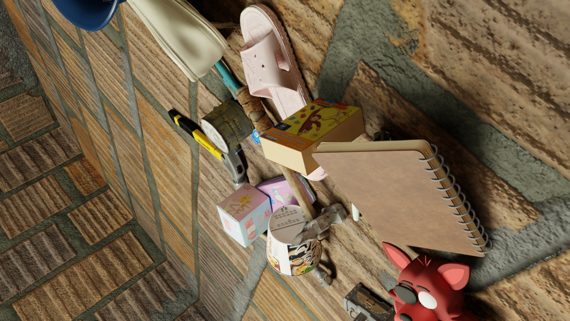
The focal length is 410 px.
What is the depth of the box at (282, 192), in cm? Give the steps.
Edge pixels: (255, 186), (316, 200)
True size across the line of sight ~ 13.6 cm
Size in the image = sqrt((316 - 255)**2 + (200 - 186)**2) = 63 px
Depth = focal length * true size / size in the image = 410 * 13.6 / 63 = 88.5 cm
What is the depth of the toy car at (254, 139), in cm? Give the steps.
Edge pixels: (235, 153), (271, 121)
True size across the line of sight ~ 9.6 cm
Size in the image = sqrt((271 - 235)**2 + (153 - 121)**2) = 48 px
Depth = focal length * true size / size in the image = 410 * 9.6 / 48 = 82.0 cm
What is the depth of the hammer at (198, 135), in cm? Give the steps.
Edge pixels: (172, 109), (242, 185)
True size across the line of sight ~ 26.6 cm
Size in the image = sqrt((242 - 172)**2 + (185 - 109)**2) = 103 px
Depth = focal length * true size / size in the image = 410 * 26.6 / 103 = 105.9 cm
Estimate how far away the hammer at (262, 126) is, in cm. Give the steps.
Edge pixels: (242, 87), (327, 236)
True size across the line of sight ~ 31.7 cm
Size in the image = sqrt((327 - 242)**2 + (236 - 87)**2) = 172 px
Depth = focal length * true size / size in the image = 410 * 31.7 / 172 = 75.6 cm
